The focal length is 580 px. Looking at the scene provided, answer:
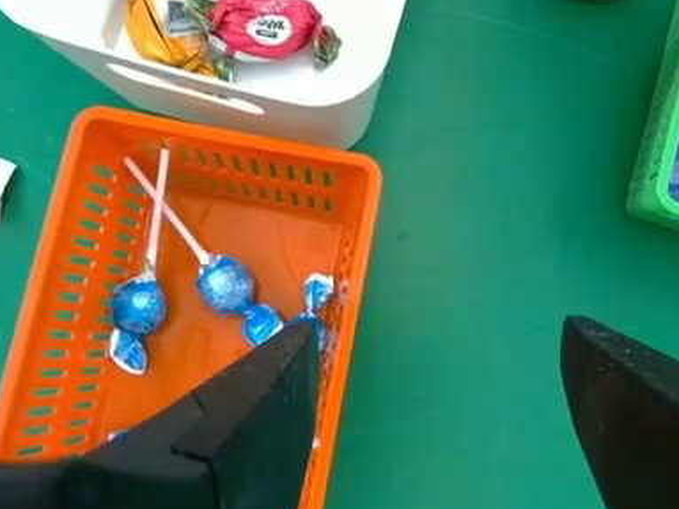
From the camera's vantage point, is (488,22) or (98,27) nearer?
(98,27)

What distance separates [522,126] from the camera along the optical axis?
0.270 metres

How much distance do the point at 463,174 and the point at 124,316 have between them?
160 millimetres

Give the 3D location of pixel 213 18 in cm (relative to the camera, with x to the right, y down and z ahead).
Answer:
(-5.5, -10.3, 25.7)

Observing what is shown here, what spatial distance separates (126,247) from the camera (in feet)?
0.812

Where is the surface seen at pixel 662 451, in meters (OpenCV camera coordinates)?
(0.042, 0.025, 0.071)

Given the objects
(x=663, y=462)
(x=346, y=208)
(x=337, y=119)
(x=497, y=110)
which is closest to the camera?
(x=663, y=462)

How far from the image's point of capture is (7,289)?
0.263 meters

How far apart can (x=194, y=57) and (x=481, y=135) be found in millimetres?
134

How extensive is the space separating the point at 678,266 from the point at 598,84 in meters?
0.095

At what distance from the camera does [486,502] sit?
0.801 ft

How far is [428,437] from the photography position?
0.249 metres

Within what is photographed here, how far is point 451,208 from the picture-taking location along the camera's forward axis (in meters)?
0.265

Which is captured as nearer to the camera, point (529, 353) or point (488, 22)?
point (529, 353)

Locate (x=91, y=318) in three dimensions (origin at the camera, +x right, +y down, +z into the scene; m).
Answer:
(-0.097, 0.025, 0.235)

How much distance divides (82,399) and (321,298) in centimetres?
10.3

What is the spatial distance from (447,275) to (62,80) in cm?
20.1

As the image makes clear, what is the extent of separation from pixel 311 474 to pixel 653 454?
0.142m

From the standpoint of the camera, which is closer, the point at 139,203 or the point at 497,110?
the point at 139,203

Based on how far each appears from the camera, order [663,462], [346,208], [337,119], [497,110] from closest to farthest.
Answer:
[663,462], [337,119], [346,208], [497,110]

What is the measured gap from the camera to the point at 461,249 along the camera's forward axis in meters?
0.262

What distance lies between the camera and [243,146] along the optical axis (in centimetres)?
21.2

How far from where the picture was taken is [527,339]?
255 mm
